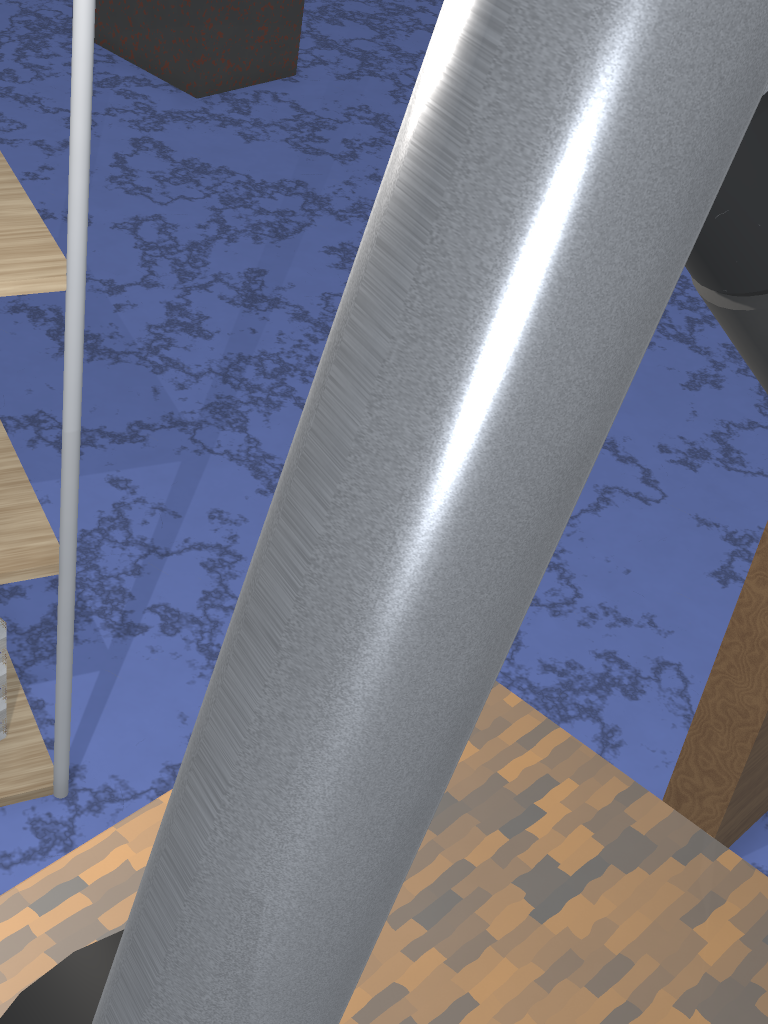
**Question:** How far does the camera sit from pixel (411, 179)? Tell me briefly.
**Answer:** Approximately 276 millimetres.

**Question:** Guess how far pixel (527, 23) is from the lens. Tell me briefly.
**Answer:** 252 millimetres from the camera.

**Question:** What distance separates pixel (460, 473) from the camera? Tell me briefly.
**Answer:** 286 millimetres from the camera.

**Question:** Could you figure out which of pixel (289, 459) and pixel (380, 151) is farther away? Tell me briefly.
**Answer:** I'd go with pixel (380, 151).

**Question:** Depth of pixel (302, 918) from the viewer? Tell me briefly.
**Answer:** I'd say 341 millimetres.

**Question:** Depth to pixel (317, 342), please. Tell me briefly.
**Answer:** About 2504 millimetres.

